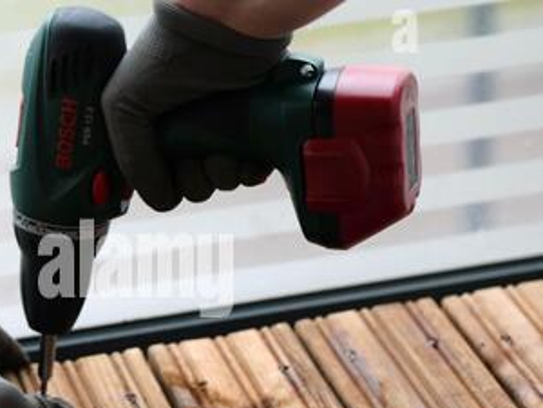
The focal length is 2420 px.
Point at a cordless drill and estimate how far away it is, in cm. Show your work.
Location: (257, 124)
Opposite edges: (11, 178), (417, 127)
Size in the image = sqrt((417 - 11)^2 + (178 - 127)^2) = 409 px
Physical size: about 24.0 cm
Distance = focal length * physical size / size in the image = 2420 * 24.0 / 409 = 142.0 cm
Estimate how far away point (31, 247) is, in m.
1.478
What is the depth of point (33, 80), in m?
1.445
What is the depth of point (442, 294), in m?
1.687
